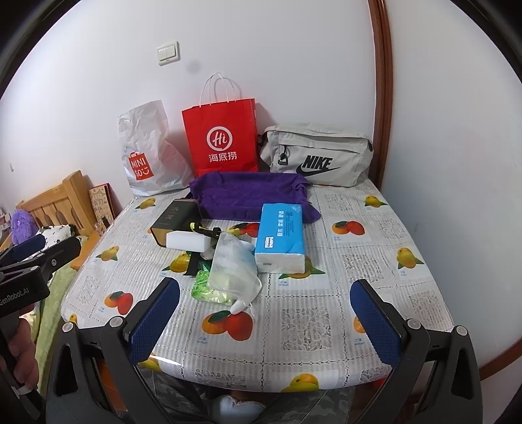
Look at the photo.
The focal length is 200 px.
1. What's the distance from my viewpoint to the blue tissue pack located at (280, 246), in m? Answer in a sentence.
From the viewpoint of this photo, the blue tissue pack located at (280, 246) is 0.351 m away.
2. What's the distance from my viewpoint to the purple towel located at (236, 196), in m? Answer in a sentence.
From the viewpoint of this photo, the purple towel located at (236, 196) is 0.599 m away.
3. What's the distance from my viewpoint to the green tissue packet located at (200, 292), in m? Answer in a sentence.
From the viewpoint of this photo, the green tissue packet located at (200, 292) is 0.316 m away.
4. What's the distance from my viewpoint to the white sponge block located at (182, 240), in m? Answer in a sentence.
From the viewpoint of this photo, the white sponge block located at (182, 240) is 0.360 m away.
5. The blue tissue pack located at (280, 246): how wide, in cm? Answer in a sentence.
In reality, the blue tissue pack located at (280, 246) is 8.5 cm wide.
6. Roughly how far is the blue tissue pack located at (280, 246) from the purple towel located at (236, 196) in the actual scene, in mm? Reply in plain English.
Straight-line distance, the blue tissue pack located at (280, 246) to the purple towel located at (236, 196): 298 mm.
